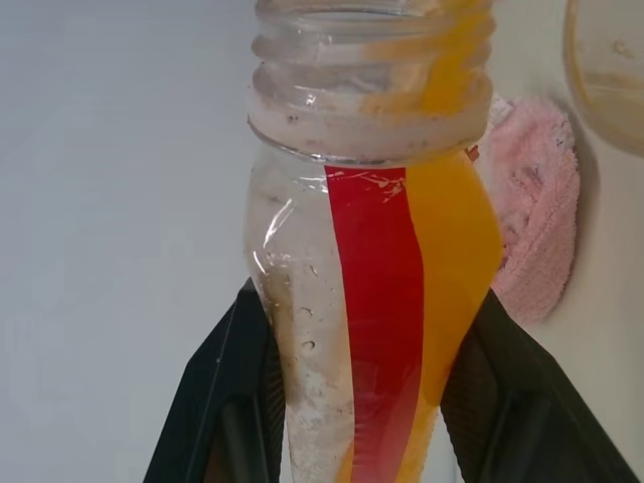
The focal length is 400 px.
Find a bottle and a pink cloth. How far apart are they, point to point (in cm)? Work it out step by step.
Bottle: pixel (372, 246), depth ≈ 6.0 cm
Pink cloth: pixel (533, 188), depth ≈ 31.1 cm
Difference in the image plane ≈ 16.2 cm
Depth difference = 31.1 - 6.0 = 25.1 cm
Total distance = √(difference in the image plane² + depth difference²) = √(16.2² + 25.1²) = 29.9 cm
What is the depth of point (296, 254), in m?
0.065
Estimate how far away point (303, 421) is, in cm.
8.1
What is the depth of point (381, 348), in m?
0.065
